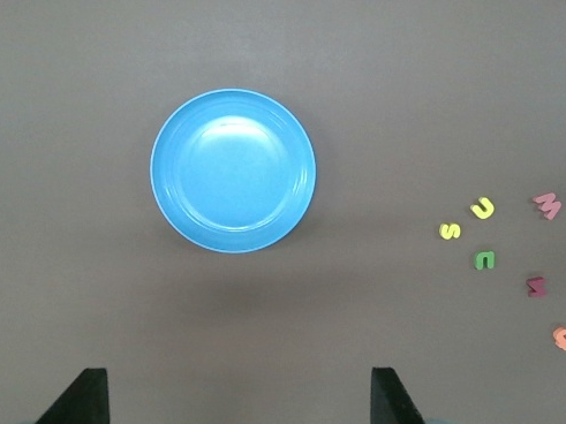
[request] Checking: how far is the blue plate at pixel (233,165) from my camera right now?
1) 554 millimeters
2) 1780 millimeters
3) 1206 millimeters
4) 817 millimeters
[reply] 1
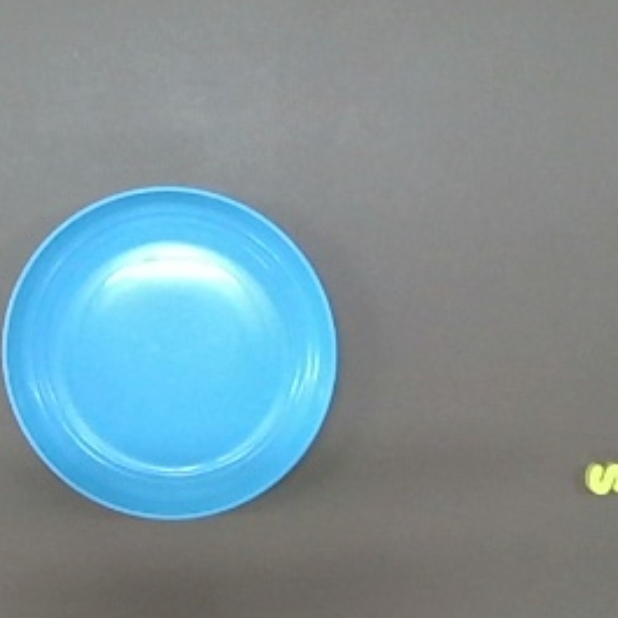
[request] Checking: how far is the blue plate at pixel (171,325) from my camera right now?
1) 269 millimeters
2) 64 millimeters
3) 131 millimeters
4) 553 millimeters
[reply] 4
